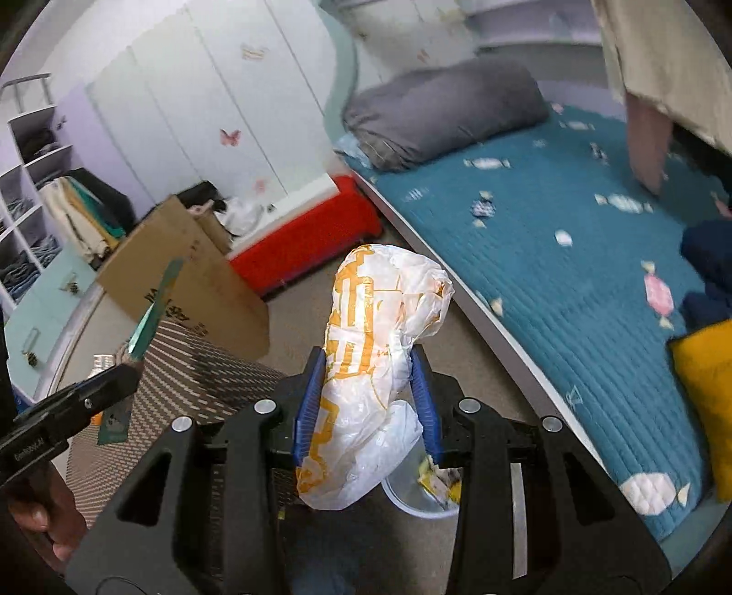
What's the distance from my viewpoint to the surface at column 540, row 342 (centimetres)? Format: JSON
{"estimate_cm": 39.3}
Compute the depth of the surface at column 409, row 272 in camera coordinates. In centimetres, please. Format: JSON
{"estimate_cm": 12.9}
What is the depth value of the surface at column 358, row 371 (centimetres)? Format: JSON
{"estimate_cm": 10.7}
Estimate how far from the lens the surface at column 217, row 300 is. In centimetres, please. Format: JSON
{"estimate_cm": 110.0}
